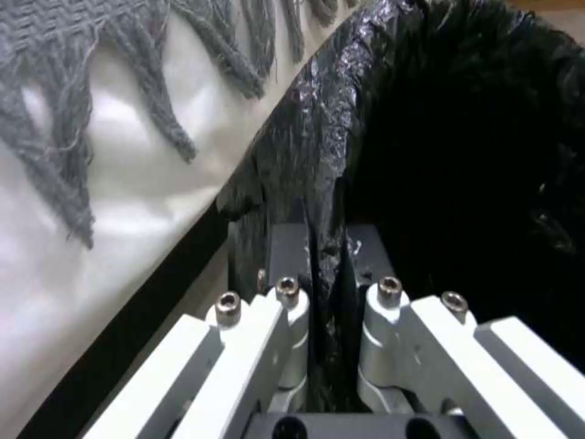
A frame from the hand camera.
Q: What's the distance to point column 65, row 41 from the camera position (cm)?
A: Approximately 19.0 cm.
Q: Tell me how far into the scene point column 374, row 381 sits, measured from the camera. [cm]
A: 9.2 cm from the camera.
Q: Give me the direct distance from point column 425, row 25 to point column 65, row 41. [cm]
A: My estimate is 21.5 cm.
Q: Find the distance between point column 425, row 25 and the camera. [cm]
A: 13.9 cm.
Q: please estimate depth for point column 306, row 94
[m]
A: It's 0.131 m away.
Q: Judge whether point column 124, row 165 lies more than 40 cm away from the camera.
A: No
